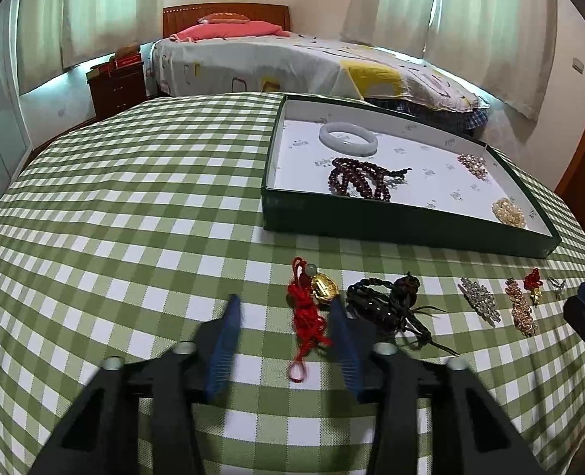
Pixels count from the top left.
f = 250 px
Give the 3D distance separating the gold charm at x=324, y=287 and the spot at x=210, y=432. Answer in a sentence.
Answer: A straight line from the gold charm at x=324, y=287 to the spot at x=210, y=432 would be 96 millimeters long.
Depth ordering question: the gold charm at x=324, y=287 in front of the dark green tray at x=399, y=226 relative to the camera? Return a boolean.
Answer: True
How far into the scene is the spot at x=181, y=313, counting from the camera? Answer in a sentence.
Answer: From where the picture was taken, the spot at x=181, y=313 is about 120 millimeters away.
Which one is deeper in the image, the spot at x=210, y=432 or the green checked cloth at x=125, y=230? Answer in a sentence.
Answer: Looking at the green checked cloth at x=125, y=230 and the spot at x=210, y=432, the one further back is the green checked cloth at x=125, y=230.
